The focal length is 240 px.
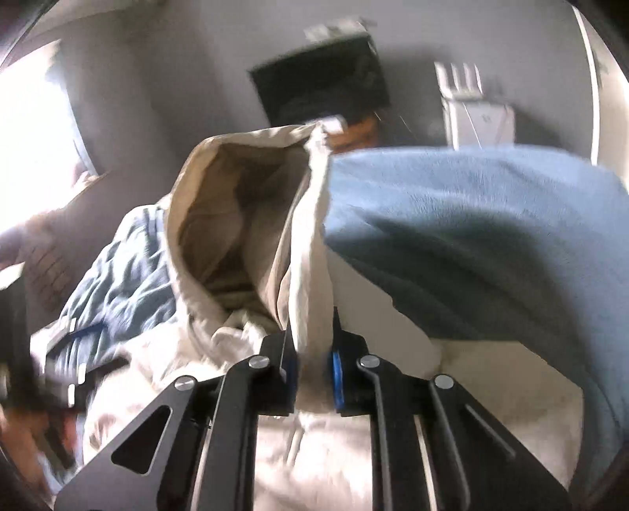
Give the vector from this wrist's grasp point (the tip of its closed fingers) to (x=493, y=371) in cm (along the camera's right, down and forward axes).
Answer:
(14.4, 5.5, 0.9)

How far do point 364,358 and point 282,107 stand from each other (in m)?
1.534

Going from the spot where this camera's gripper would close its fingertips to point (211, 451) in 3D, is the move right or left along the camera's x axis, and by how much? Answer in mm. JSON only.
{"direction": "left", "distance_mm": 25}

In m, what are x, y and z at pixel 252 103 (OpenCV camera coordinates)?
(-0.433, -1.093, 1.435)

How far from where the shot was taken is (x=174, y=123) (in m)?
1.680

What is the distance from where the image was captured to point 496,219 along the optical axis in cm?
23.3

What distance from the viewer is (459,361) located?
160mm

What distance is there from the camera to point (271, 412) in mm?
68

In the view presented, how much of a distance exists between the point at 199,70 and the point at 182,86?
0.754 feet

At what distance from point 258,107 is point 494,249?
172.4cm

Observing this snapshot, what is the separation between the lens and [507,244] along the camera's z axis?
20.8cm

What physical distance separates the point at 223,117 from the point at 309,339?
6.467 ft

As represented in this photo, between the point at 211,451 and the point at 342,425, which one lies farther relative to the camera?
the point at 342,425

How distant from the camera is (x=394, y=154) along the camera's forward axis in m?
0.382

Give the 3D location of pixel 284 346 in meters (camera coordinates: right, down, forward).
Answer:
(-0.011, 0.035, 0.090)

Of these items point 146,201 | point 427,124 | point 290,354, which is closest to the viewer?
point 290,354

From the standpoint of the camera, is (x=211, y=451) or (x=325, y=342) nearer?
(x=211, y=451)

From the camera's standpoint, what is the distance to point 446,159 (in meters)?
0.332

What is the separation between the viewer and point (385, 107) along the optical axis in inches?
43.10

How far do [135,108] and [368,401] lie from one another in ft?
8.095

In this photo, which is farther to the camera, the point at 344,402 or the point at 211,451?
the point at 344,402

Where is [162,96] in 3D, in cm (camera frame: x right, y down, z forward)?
(-135.6, -145.0, 150.4)

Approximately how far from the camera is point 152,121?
62.46 inches

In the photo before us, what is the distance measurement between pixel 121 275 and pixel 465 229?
27.49 inches

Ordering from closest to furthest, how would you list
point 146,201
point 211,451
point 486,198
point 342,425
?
1. point 211,451
2. point 342,425
3. point 486,198
4. point 146,201

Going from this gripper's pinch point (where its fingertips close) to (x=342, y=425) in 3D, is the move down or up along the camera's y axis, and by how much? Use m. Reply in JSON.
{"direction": "down", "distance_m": 0.093}

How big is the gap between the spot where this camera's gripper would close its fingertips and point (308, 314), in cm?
3.6
